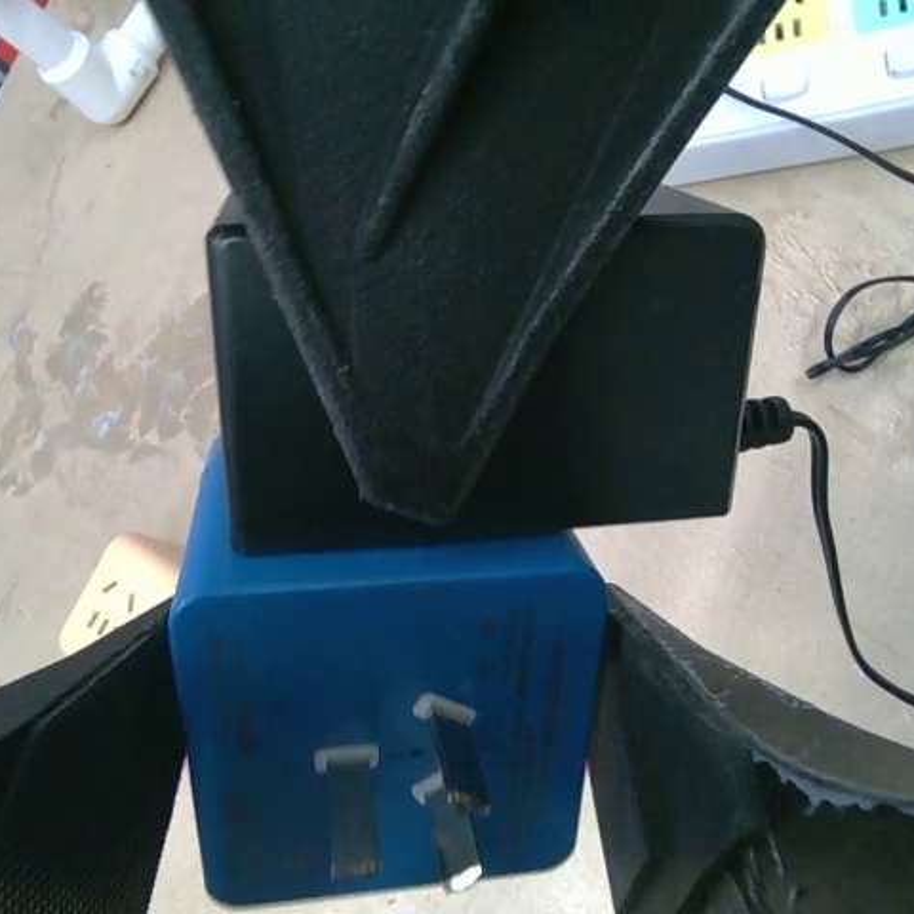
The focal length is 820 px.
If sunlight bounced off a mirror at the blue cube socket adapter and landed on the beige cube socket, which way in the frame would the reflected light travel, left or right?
left
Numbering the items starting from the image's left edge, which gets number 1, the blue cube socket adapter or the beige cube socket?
the beige cube socket
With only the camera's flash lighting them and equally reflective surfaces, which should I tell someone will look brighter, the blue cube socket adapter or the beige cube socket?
the blue cube socket adapter
